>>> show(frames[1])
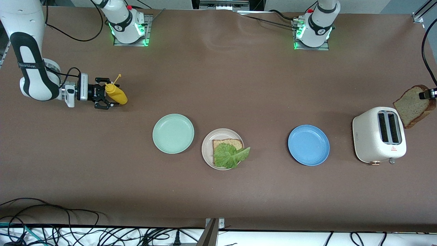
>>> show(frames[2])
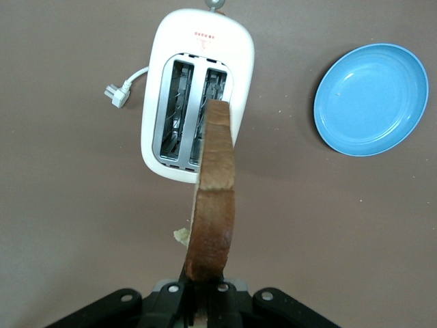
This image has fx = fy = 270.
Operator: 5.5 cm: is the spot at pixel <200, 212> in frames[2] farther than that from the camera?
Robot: Yes
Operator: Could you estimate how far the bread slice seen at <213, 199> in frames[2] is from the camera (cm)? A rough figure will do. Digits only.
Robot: 13
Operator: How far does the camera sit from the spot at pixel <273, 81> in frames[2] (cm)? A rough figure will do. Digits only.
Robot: 48
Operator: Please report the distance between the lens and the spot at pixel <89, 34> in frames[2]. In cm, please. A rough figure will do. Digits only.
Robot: 45
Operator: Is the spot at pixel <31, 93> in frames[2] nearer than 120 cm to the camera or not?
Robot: Yes
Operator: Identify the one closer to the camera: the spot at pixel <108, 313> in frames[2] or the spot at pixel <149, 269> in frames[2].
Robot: spot at pixel <108, 313> in frames[2]
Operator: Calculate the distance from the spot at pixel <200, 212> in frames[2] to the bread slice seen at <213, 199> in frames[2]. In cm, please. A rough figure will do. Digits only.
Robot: 1
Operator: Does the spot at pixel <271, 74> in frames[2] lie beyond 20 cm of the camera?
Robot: Yes
